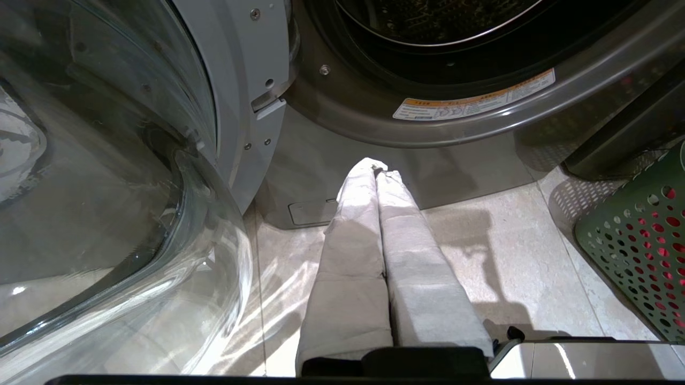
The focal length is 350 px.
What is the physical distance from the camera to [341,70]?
0.41m

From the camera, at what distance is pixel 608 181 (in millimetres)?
805

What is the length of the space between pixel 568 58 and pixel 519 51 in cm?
6.5

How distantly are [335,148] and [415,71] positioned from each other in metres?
0.15

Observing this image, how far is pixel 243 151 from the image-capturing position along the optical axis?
1.041 feet

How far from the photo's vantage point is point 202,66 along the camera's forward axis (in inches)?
9.03

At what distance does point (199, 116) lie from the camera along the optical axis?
25.9 centimetres

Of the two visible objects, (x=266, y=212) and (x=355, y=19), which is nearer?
(x=355, y=19)

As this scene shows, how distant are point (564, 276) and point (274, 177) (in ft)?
2.14

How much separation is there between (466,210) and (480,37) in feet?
1.37

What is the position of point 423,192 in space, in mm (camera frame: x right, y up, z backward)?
(167, 7, -711)

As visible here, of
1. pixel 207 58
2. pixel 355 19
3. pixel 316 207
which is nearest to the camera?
pixel 207 58

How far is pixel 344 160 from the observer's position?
531mm

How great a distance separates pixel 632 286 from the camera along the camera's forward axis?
0.68m

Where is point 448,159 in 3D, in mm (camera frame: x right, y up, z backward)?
(182, 62, -594)

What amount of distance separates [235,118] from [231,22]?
0.249 feet

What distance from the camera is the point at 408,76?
0.45 meters

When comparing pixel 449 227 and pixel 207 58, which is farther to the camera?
pixel 449 227

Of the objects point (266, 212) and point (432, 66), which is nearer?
point (432, 66)

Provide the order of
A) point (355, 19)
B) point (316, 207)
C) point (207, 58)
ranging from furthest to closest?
point (316, 207) → point (355, 19) → point (207, 58)

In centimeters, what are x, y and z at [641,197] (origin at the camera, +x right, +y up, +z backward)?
(49.7, -0.2, -57.2)

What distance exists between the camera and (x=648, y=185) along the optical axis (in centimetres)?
55.8

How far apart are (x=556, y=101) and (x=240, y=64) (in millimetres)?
484
